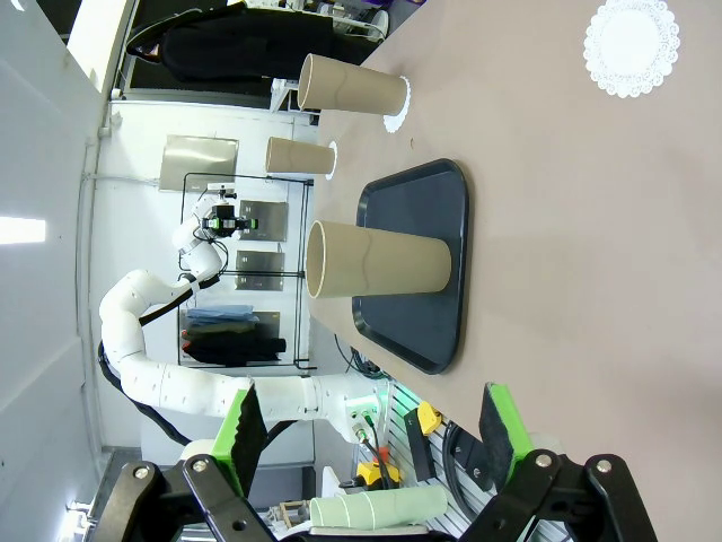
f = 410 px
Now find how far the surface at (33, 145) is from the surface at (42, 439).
about 227 centimetres
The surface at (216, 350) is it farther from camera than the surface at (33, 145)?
yes
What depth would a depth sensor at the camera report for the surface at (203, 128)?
about 396 centimetres
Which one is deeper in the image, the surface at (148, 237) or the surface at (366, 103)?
the surface at (148, 237)
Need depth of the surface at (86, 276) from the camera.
about 352 centimetres
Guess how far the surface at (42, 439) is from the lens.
about 236 centimetres
